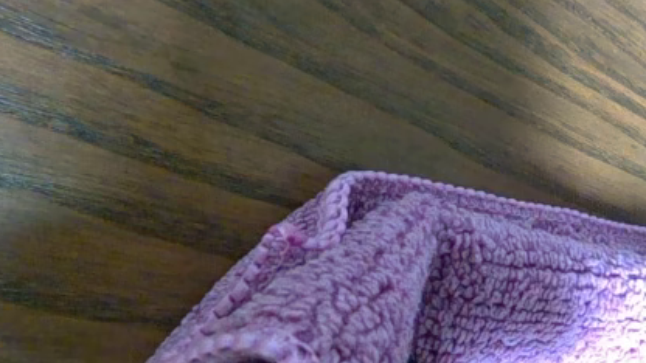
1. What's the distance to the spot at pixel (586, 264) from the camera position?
The camera is 9.5 cm from the spot at pixel (586, 264).
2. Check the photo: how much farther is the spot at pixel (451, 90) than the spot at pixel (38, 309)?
Roughly 2.1 cm.
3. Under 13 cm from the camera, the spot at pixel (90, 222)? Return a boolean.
true
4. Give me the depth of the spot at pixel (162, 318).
The spot at pixel (162, 318) sits about 8.2 cm away.
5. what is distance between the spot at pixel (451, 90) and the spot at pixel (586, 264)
About 4.4 cm.
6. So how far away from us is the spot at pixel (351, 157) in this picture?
9.1 cm or so.
